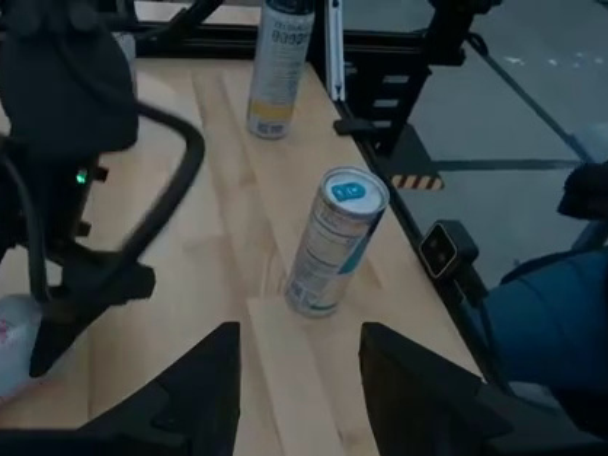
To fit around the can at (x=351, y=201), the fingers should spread five centimetres.
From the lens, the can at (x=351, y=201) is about thirty-four centimetres away.
